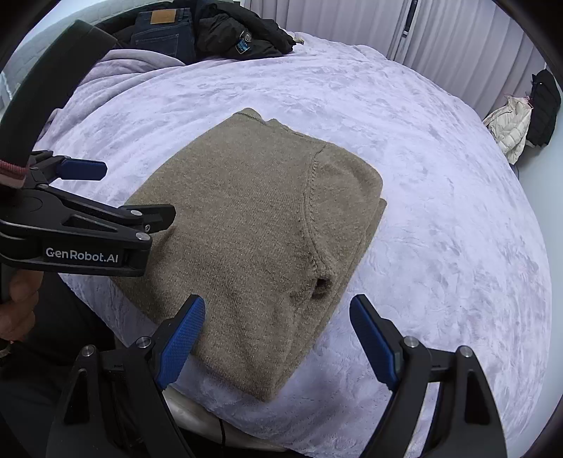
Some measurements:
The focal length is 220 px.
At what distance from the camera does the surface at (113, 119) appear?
32.0 cm
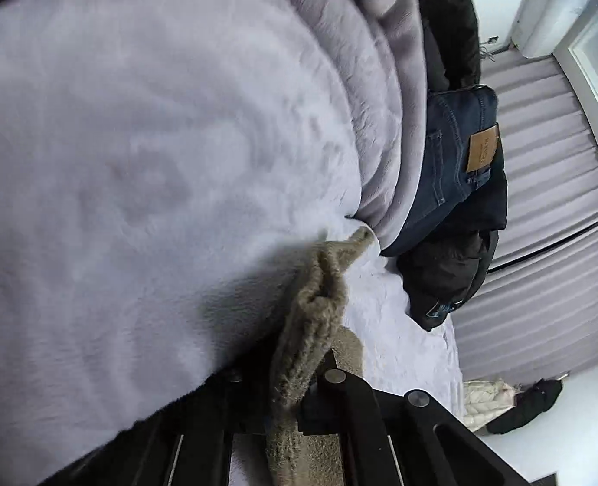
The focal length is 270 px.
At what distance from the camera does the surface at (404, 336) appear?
39.8 cm
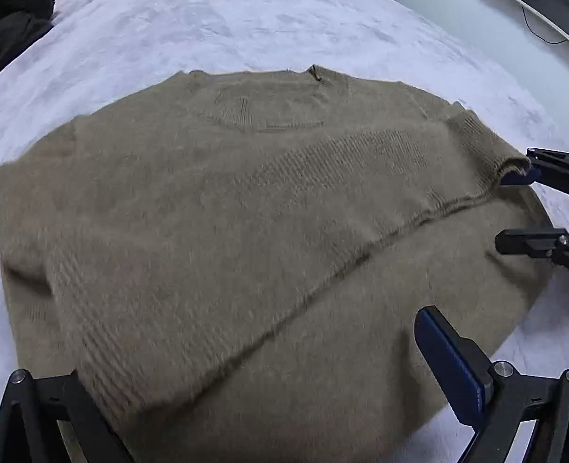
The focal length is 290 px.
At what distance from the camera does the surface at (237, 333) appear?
11.3 cm
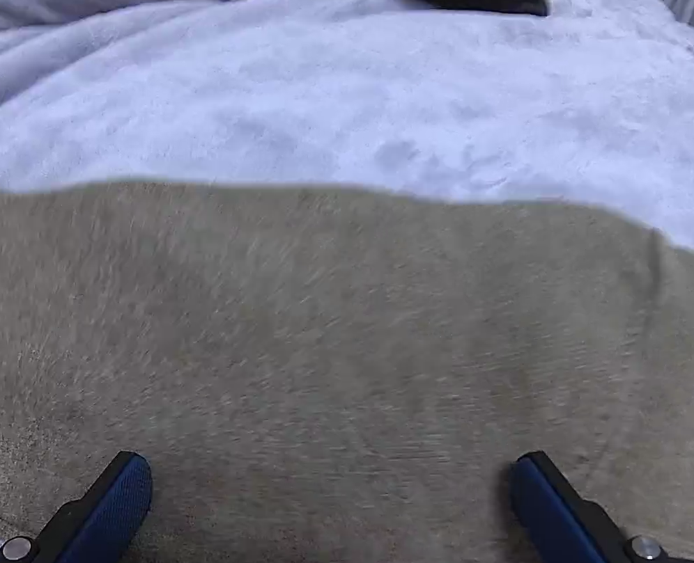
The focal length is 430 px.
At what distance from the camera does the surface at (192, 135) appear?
17.4 cm
